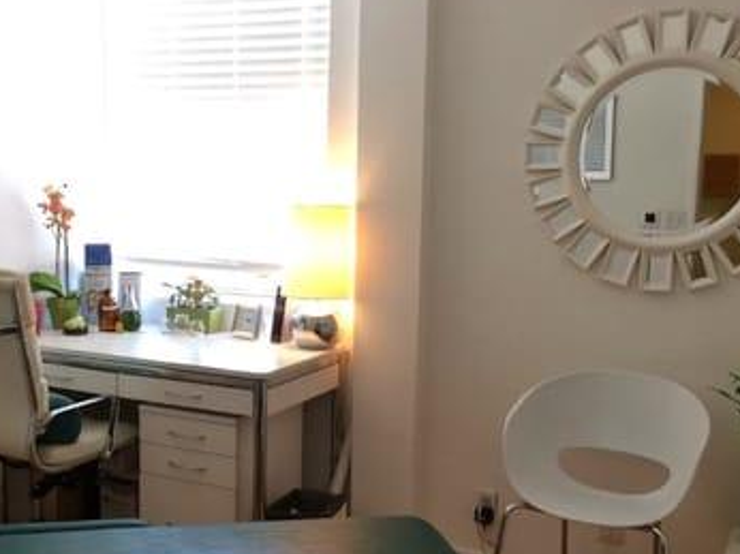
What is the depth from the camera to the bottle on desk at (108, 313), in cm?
384.2
